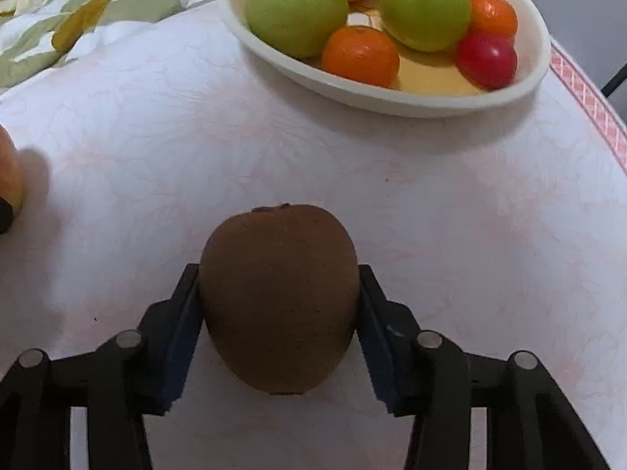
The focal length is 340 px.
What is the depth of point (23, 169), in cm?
17.4
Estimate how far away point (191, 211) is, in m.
0.15
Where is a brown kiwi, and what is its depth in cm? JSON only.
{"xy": [278, 271], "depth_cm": 9.4}
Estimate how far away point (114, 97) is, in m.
0.19
